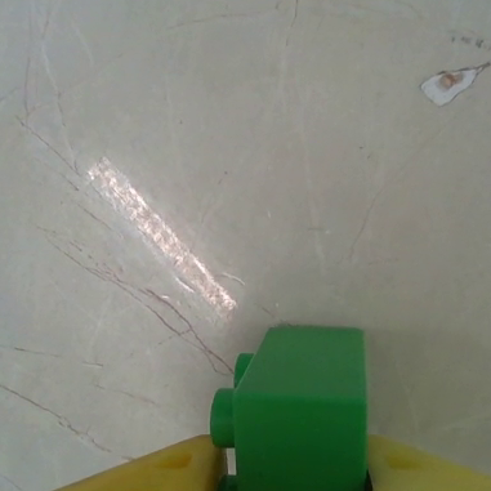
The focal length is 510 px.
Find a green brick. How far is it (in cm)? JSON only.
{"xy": [299, 443], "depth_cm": 7.4}
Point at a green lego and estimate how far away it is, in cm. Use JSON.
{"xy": [299, 398], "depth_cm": 7.3}
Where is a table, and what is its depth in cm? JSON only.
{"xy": [389, 154], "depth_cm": 9.4}
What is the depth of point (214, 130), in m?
0.100
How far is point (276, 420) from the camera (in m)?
0.074
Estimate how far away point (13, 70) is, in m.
0.106
